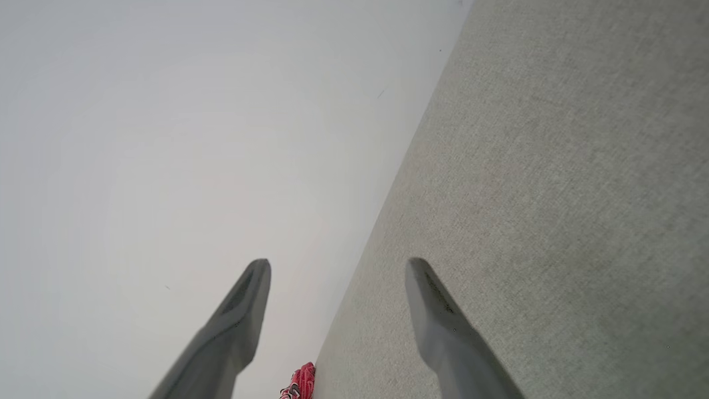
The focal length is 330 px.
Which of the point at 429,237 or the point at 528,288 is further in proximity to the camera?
the point at 429,237

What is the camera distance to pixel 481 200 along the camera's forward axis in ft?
0.769

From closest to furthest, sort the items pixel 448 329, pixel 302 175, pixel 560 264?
1. pixel 448 329
2. pixel 560 264
3. pixel 302 175

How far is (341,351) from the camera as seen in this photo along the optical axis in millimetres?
455

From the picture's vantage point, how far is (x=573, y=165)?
0.577 feet

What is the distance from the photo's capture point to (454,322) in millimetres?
86

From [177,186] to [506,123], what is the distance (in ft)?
1.815

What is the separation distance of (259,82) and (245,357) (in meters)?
0.510

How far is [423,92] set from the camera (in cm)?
54.8

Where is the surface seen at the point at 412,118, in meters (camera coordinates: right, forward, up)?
(0.096, 0.566, 0.135)

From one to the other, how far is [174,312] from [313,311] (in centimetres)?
31.4

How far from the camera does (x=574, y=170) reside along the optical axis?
175mm

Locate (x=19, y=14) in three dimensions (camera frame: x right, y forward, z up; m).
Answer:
(-0.483, 0.425, 0.269)

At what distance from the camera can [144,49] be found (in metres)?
0.480

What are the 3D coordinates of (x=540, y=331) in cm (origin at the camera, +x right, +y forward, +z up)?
(9.6, 17.3, -6.8)

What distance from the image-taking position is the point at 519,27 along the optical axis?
25.0cm

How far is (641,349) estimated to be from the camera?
13.4cm

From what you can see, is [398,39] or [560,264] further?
[398,39]

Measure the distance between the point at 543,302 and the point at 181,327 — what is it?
2.574ft

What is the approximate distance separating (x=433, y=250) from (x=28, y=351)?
1.024 meters

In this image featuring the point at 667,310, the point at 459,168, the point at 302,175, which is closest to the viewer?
the point at 667,310

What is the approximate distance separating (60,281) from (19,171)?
0.836 feet

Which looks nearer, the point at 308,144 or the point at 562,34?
the point at 562,34
